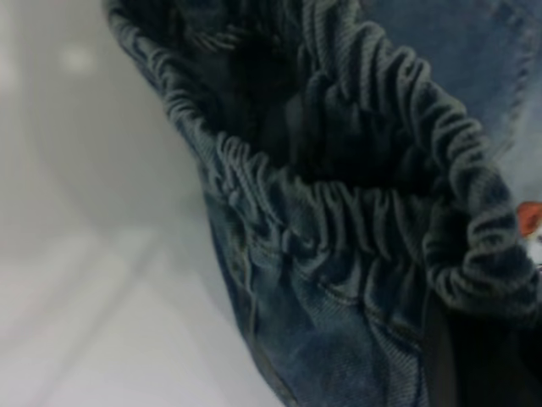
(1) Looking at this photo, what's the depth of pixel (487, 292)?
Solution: ~10.9 cm
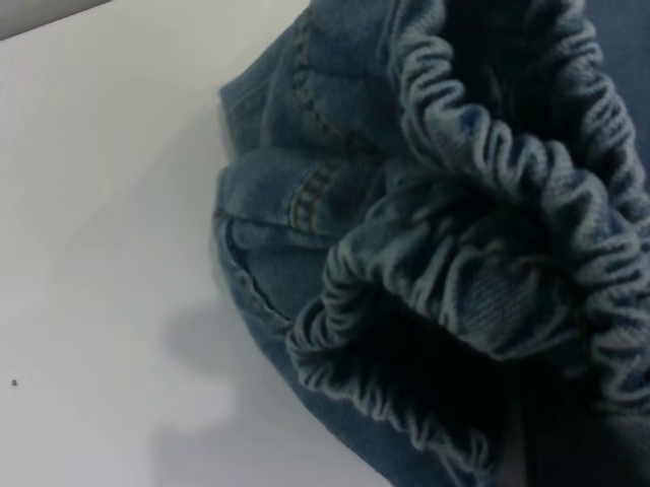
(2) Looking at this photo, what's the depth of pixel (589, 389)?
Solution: ~10.8 cm
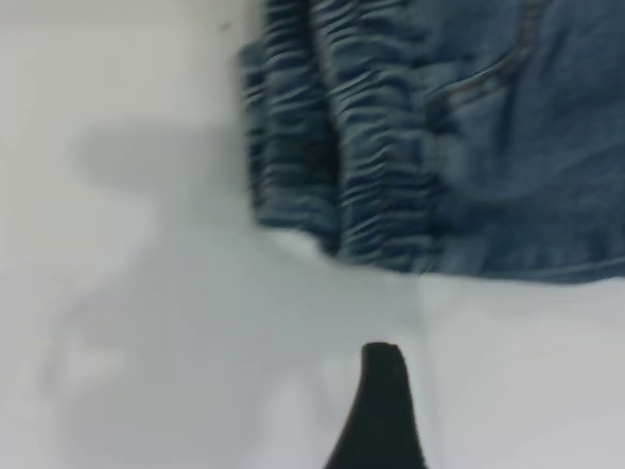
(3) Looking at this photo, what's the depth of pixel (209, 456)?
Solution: ~27.4 cm
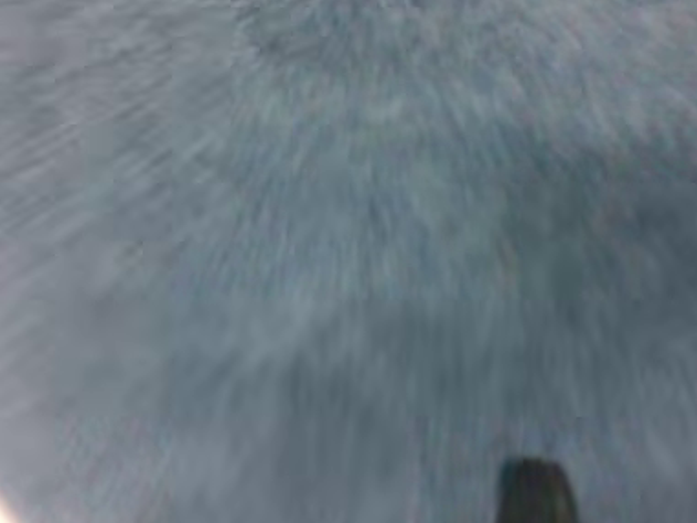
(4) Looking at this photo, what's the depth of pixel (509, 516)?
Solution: ~11.1 cm
